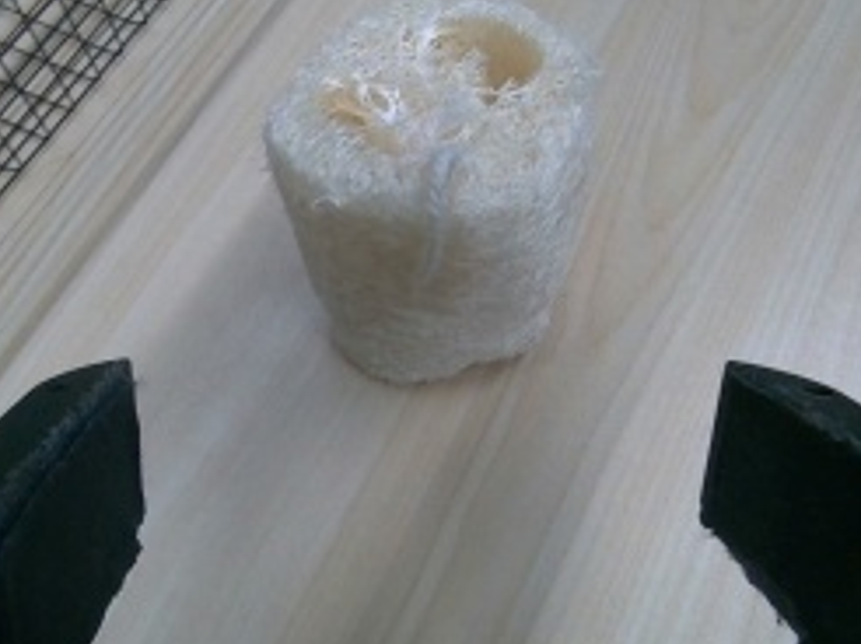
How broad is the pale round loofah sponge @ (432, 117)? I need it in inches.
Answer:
My estimate is 2.2 in.
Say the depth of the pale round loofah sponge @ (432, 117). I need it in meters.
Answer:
Roughly 0.137 m from the viewpoint.
